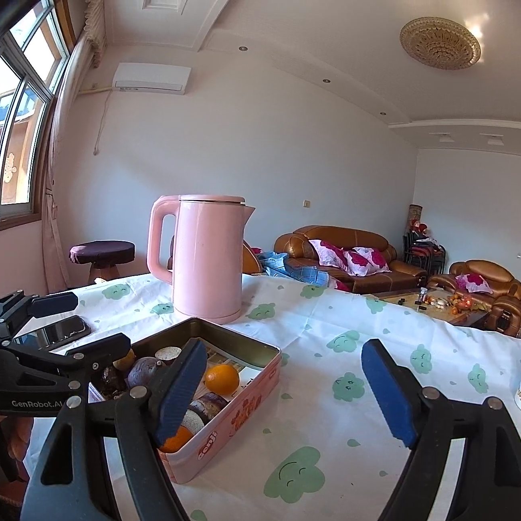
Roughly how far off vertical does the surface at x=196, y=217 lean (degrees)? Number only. 2
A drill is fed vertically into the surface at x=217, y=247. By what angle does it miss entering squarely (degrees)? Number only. 90
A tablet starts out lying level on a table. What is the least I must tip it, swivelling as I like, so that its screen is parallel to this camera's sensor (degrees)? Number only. 77
